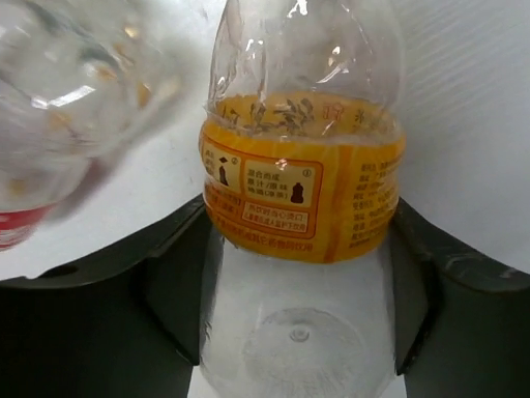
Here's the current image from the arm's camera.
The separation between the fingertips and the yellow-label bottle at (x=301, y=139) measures 2.1 inches.
